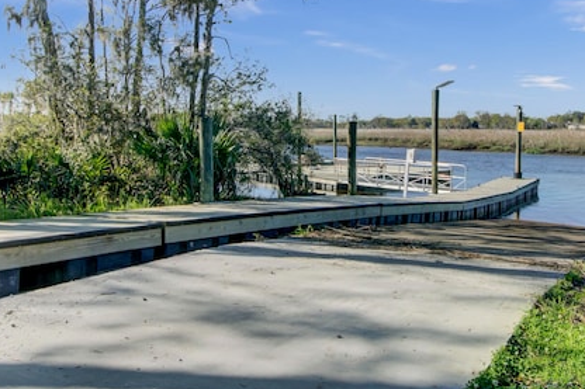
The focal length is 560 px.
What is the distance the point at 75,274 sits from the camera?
5.14 metres

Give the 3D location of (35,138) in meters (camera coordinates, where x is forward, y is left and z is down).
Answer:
(8.48, 3.82, -0.85)

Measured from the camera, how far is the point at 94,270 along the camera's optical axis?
5285 millimetres

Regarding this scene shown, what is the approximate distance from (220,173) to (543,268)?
5.03 metres

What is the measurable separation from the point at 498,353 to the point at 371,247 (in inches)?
119

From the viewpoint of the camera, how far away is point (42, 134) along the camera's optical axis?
8.60 meters

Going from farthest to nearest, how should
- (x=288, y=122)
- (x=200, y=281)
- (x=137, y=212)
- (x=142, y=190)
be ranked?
1. (x=288, y=122)
2. (x=142, y=190)
3. (x=137, y=212)
4. (x=200, y=281)

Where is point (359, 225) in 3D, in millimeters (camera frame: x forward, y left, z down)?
(8243, -995, 455)

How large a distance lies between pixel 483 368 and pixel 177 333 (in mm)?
1637

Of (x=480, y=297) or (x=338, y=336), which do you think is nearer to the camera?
(x=338, y=336)

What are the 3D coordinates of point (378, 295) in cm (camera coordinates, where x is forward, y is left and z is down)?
(396, -62, 72)

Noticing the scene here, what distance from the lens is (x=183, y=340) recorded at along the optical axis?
309cm

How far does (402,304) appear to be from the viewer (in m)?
3.76

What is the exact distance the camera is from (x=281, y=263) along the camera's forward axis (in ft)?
16.2

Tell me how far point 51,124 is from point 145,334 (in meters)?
6.37

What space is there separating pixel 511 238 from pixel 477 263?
2.47 meters

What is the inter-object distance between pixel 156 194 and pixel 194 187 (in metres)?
0.54

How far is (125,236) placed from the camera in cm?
543

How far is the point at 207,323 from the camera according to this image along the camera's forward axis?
3351 millimetres

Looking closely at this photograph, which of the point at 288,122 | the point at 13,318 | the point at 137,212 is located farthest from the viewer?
the point at 288,122

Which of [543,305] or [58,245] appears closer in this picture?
[543,305]

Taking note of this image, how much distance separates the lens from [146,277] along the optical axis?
4426 millimetres

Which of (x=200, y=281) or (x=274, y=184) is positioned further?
(x=274, y=184)
